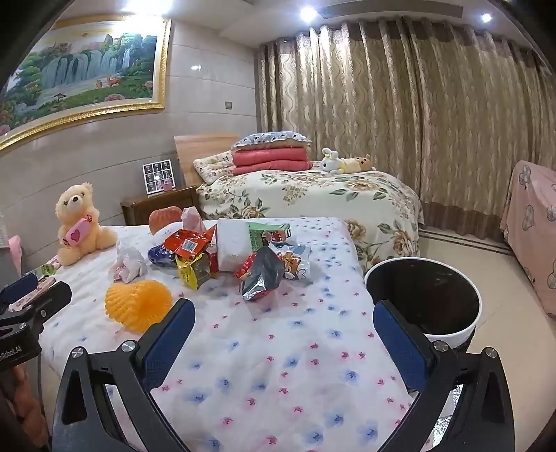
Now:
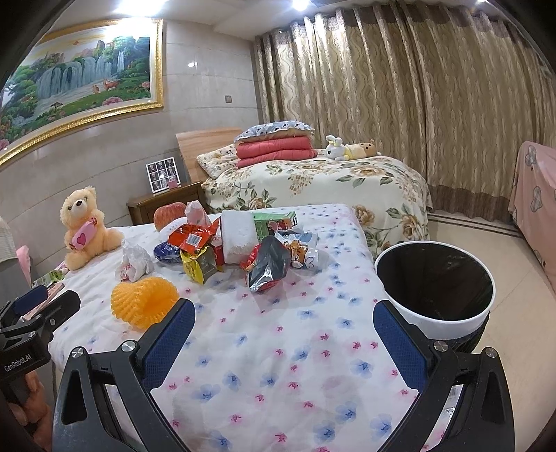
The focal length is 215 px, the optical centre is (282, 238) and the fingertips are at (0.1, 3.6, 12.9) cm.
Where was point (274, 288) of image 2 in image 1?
[266, 297]
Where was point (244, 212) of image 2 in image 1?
[239, 221]
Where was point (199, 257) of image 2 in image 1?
[194, 263]
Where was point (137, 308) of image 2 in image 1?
[132, 310]
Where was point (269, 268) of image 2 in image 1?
[262, 278]
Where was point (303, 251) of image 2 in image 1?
[296, 263]
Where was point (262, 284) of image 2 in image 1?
[255, 293]
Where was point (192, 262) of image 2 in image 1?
[187, 267]
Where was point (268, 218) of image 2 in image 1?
[263, 229]
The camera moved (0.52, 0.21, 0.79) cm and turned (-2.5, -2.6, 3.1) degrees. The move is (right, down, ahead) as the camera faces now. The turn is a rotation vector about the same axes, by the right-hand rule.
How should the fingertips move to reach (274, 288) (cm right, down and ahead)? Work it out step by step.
Same point in image 1: (266, 297)
Lens distortion: small
With the camera's turn undone = (266, 297) rotated by (2.5, 2.6, -3.1) degrees = (279, 287)
Parallax in x = 279 - 274 = 5 px, too small to triangulate
Estimated depth ≈ 25.2 cm
Right of the camera = (x - centre x) × depth / focal length = (274 - 282) × 25.2 / 215 = -0.9 cm
Down from the camera = (y - centre y) × depth / focal length = (288 - 238) × 25.2 / 215 = 5.9 cm
From the fingertips = (right, down, depth) - fingertips = (-0.9, 5.9, 25.2) - (0.1, 3.6, 12.9) = (-1.0, 2.3, 12.3) cm
Between the fingers? no
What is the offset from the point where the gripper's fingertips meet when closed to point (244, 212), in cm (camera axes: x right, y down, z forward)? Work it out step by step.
Same point in image 1: (239, 221)
Lens distortion: small
With the camera's turn undone = (239, 221) rotated by (2.5, 2.6, -3.1) degrees = (248, 214)
Parallax in x = 248 - 244 = 4 px, too small to triangulate
Estimated depth ≈ 32.7 cm
Right of the camera ≈ -6.0 cm
Down from the camera ≈ -4.1 cm
From the fingertips = (right, down, depth) - fingertips = (-6.0, -4.1, 32.7) - (0.1, 3.6, 12.9) = (-6.1, -7.7, 19.8) cm
Between the fingers? no
